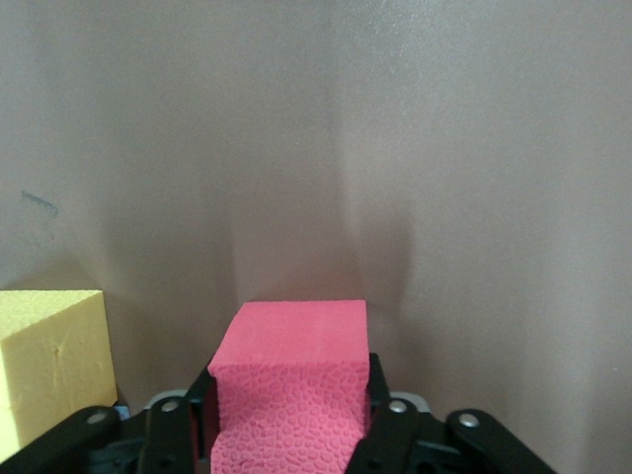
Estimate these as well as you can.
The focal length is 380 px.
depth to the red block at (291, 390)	124 mm.
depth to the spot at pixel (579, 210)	170 mm.
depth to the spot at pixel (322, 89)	170 mm.
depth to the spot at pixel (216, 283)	189 mm.
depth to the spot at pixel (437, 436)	99 mm.
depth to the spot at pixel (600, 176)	167 mm.
